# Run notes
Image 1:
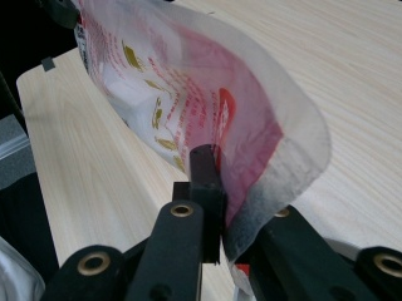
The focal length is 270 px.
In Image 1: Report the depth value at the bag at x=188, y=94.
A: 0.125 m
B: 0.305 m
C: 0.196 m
A
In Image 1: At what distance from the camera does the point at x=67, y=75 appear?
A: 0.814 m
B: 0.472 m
B
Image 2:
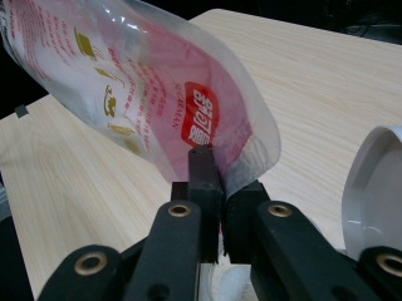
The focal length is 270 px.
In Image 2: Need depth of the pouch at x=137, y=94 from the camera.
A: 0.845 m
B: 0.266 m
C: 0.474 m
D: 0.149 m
D
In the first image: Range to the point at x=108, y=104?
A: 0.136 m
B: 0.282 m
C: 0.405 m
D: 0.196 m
C
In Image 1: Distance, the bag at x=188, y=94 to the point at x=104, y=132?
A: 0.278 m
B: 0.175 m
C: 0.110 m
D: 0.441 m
A
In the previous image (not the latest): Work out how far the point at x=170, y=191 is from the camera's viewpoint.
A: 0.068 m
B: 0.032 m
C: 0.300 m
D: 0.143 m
C
